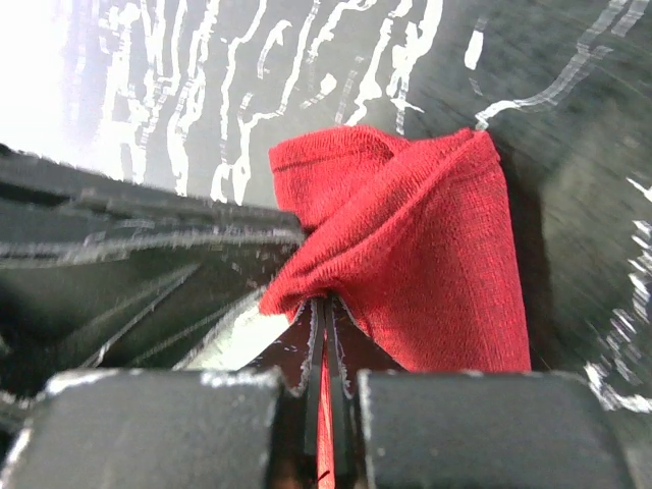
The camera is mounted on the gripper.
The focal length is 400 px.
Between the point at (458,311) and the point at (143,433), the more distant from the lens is the point at (458,311).
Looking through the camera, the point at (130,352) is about 10.4 centimeters away.
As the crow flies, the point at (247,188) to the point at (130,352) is 11.6 centimeters.
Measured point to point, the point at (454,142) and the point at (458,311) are 4.8 centimeters apart.
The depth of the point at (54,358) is 9.5 centimeters.
